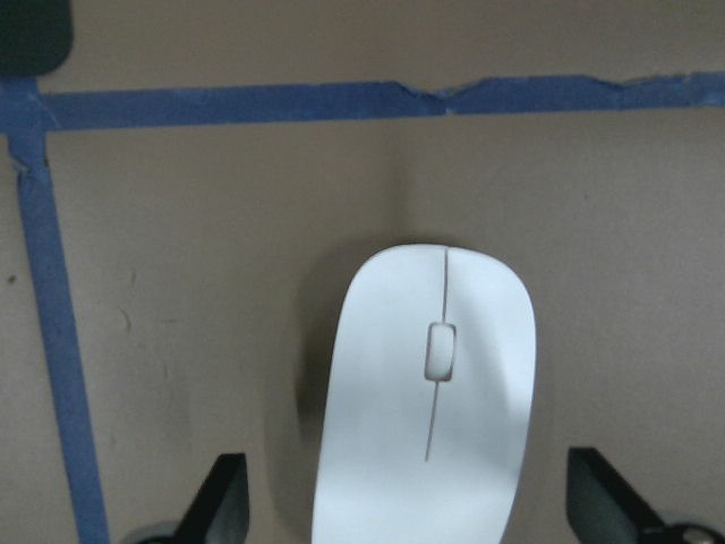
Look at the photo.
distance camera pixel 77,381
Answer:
6.2 inches from the camera.
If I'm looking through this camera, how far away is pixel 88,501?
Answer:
That's 6.5 inches.
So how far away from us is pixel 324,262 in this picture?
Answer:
Its depth is about 6.0 inches.
